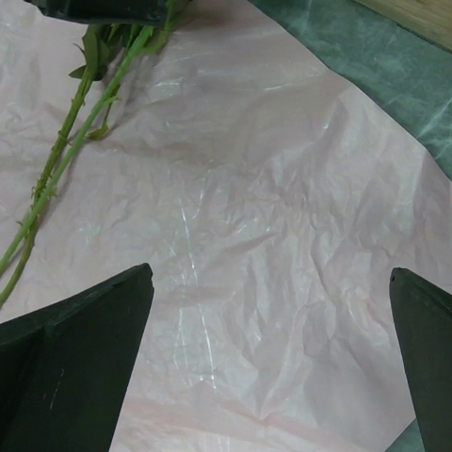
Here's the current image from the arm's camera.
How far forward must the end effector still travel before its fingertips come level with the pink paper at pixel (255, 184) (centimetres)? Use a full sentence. Moving straight along its axis, the tool tip reaches the level of the pink paper at pixel (255, 184) after 14.1 centimetres.
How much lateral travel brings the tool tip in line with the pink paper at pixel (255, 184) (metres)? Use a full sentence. Compared with the fingertips, the pink paper at pixel (255, 184) sits off to the side by 0.017 metres left.
